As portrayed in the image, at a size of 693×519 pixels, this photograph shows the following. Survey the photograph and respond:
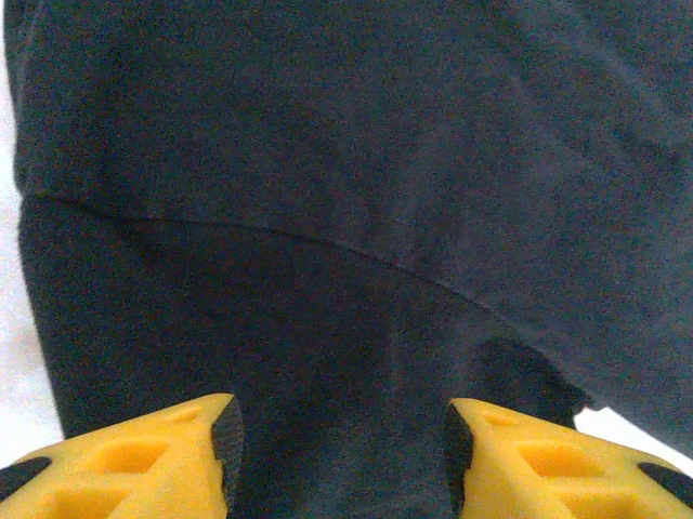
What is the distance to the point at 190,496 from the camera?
0.066 meters

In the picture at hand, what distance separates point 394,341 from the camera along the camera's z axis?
154 mm

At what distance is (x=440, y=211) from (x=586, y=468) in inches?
4.42

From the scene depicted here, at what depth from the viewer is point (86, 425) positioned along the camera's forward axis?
0.378ft

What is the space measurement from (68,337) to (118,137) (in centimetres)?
6.3

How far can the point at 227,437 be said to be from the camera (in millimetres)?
85

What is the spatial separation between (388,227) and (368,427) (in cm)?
7.1

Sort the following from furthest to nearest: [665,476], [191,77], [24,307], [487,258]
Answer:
[487,258], [191,77], [24,307], [665,476]

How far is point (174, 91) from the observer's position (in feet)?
0.466

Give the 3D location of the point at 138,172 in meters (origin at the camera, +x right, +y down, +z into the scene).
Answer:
(-0.064, -0.029, 0.135)

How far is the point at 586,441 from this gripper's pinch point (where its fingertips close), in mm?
47

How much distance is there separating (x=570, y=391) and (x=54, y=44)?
221 millimetres

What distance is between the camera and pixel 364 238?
155 mm

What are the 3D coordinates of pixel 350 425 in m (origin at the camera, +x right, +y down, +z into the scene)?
(0.004, 0.055, 0.143)

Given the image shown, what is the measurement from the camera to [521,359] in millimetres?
168

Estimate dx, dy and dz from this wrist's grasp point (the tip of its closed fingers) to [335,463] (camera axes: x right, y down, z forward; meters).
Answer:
(-0.002, 0.031, 0.045)

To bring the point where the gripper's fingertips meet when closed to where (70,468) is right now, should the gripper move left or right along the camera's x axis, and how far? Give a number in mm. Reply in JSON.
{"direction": "left", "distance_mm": 40}

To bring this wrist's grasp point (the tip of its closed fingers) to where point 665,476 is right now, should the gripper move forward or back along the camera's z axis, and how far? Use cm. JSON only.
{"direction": "back", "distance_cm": 3.2}

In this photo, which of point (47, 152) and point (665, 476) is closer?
point (665, 476)

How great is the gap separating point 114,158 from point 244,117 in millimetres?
44

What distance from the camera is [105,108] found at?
0.132 meters

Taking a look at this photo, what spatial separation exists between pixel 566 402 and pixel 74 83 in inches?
8.26

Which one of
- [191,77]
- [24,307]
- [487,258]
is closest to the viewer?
[24,307]

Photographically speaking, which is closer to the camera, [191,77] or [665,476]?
[665,476]

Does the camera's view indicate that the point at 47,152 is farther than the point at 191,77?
No

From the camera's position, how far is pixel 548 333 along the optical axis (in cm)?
17.2

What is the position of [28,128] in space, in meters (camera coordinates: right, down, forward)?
(-0.089, -0.039, 0.121)
